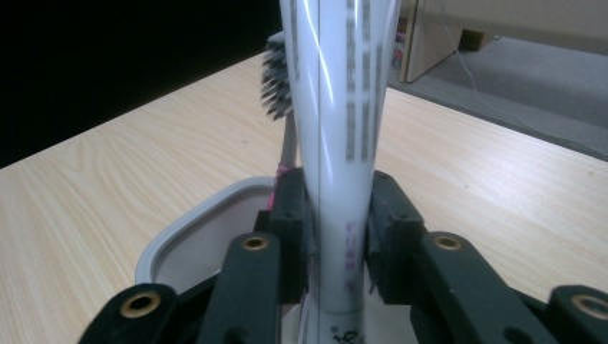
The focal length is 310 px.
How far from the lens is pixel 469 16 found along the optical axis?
128.1 cm

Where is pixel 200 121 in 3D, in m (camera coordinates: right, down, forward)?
(-0.133, -0.065, 0.400)

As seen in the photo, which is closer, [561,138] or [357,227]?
[357,227]

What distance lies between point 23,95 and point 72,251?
26.9 cm

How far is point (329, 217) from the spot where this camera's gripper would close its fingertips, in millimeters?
32

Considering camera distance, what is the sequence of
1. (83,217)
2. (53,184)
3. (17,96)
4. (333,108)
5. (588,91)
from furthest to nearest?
(588,91) → (17,96) → (53,184) → (83,217) → (333,108)

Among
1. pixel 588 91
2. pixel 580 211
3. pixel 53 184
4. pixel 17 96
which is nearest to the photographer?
pixel 580 211

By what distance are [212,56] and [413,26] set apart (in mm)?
1245

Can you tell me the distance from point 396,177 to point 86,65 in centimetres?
44.3

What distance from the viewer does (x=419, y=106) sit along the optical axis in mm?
387

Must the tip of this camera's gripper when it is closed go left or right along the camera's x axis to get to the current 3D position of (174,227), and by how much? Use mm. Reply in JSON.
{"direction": "left", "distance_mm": 65}

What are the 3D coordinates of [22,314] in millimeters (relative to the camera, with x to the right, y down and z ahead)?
(-207, 106, 229)

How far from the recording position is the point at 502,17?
3.928 feet

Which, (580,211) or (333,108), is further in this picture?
(580,211)

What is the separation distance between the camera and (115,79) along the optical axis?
18.26 inches

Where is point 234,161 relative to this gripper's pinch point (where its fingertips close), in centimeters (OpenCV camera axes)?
(-8.3, -1.8, 22.6)

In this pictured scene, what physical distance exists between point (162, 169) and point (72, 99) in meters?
0.224

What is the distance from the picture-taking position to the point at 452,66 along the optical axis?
1.692 meters

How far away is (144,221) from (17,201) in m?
0.150

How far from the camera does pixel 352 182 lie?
0.079 metres

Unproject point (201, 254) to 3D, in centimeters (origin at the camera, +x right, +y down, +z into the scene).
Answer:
(-4.8, 3.9, 14.6)

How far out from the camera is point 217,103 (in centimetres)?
42.8

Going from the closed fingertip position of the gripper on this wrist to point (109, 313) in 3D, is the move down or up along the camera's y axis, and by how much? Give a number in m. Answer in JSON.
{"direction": "down", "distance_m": 0.018}

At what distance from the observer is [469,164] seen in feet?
1.014

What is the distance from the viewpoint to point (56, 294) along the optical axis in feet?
0.782

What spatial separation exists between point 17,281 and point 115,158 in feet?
0.493

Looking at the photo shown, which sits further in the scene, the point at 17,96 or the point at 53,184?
the point at 17,96
